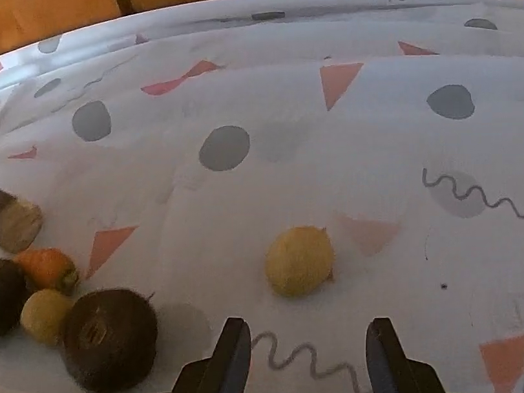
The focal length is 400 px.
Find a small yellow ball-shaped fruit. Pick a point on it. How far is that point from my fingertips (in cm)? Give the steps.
Where the fingertips would meet: pixel (310, 331), depth ~ 12.9 cm
Small yellow ball-shaped fruit: pixel (300, 260), depth ~ 15.3 cm
Forward = object depth - fingertip depth = 15.3 - 12.9 = 2.4 cm
Right of the fingertips ~ -0.4 cm
Down from the fingertips ~ -2.2 cm
Total distance = sqrt(forward**2 + right**2 + down**2) = sqrt(2.4**2 + (-0.4)**2 + (-2.2)**2) = 3.3 cm
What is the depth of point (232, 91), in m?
0.23
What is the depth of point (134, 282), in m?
0.17
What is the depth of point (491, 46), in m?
0.27
